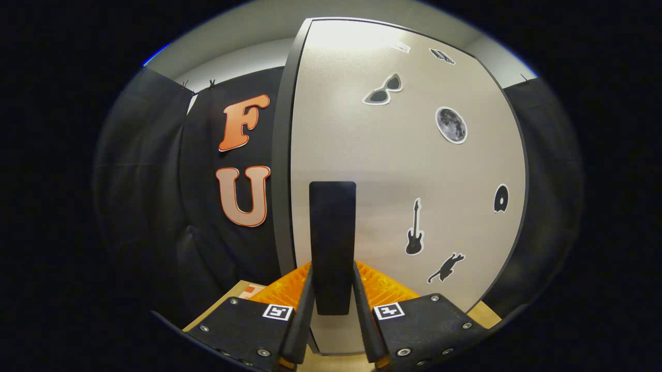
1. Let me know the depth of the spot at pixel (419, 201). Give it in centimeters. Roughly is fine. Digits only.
15
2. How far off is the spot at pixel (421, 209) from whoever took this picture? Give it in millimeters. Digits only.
154
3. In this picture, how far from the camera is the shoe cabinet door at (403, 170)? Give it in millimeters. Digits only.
151
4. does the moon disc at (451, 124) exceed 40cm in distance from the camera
no
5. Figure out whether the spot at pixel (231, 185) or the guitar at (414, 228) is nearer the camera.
guitar at (414, 228)
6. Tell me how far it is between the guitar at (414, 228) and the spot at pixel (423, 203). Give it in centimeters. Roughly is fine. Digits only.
3
